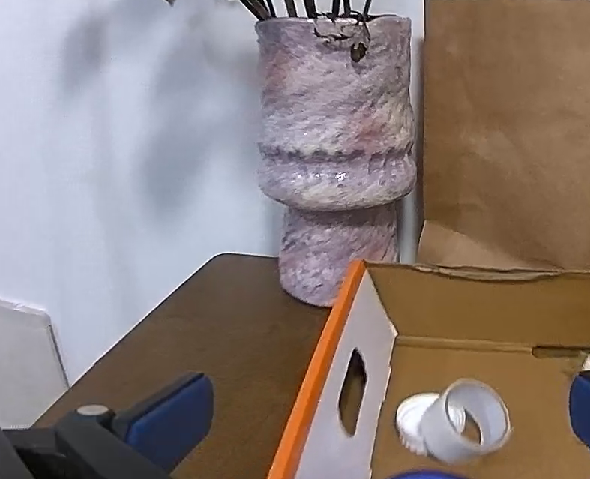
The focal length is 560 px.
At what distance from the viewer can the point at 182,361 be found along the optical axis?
1.366 feet

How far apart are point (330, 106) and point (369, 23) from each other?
67mm

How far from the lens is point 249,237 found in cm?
62.1

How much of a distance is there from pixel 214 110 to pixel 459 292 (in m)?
0.330

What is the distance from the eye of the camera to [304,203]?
16.95 inches

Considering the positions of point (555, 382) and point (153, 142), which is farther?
point (153, 142)

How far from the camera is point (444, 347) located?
0.404 m

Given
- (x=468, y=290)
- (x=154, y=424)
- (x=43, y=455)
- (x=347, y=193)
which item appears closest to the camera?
(x=43, y=455)

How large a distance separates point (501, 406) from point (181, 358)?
240mm

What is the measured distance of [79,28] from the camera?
23.89 inches

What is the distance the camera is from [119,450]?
0.275 feet

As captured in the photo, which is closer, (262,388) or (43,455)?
(43,455)

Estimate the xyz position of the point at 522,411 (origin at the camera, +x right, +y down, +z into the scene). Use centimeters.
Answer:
(14.5, 11.4, 33.2)

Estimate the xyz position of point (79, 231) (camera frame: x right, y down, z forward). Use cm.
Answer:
(-29.3, -1.1, 71.8)

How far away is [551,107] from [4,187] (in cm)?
72.9

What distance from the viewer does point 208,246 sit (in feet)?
2.121

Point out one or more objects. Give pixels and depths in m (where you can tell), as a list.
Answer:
- brown paper bag (539, 136): 0.406 m
- white cap (417, 417): 0.314 m
- orange-edged cardboard box (321, 375): 0.276 m
- mottled pink vase (336, 143): 0.406 m
- white tape roll (468, 420)

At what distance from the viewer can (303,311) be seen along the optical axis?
0.478 m
